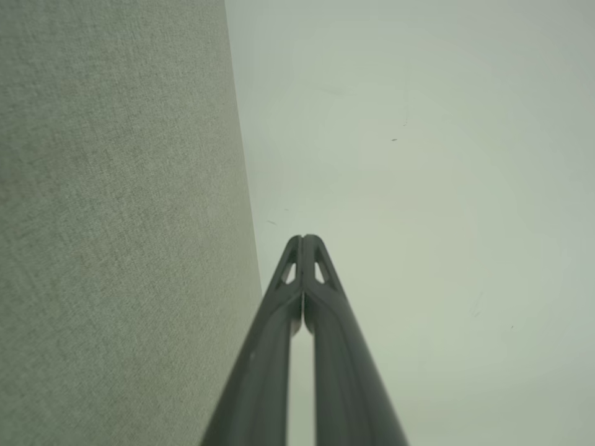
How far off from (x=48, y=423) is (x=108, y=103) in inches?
7.46

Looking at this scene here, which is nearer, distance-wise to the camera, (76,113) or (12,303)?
(12,303)

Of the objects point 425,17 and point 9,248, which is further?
point 425,17

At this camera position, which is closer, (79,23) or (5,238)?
(5,238)

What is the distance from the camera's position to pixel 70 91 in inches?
6.54

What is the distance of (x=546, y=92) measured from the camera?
43.8cm

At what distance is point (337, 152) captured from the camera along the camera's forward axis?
1.672ft

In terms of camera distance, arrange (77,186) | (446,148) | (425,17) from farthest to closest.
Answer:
1. (446,148)
2. (425,17)
3. (77,186)

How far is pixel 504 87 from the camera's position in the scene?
17.50 inches

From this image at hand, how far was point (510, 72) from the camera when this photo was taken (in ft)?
1.43

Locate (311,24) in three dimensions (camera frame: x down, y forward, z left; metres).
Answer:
(-0.299, 0.453, -0.021)

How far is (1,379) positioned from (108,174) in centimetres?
12.2

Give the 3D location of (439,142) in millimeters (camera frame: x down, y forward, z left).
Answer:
(-132, 486, -232)

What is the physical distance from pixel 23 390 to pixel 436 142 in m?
0.55

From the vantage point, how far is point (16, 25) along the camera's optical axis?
0.444 feet

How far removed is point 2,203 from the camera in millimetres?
129

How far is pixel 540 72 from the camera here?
43.0cm

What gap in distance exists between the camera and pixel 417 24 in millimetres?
433

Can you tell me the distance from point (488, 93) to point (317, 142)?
272 mm

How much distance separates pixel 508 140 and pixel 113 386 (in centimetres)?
59.0

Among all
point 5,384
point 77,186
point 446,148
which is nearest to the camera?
point 5,384

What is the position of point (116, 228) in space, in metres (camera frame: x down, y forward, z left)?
(0.004, 0.197, 0.121)

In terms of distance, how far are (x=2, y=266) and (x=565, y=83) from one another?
2.149 ft
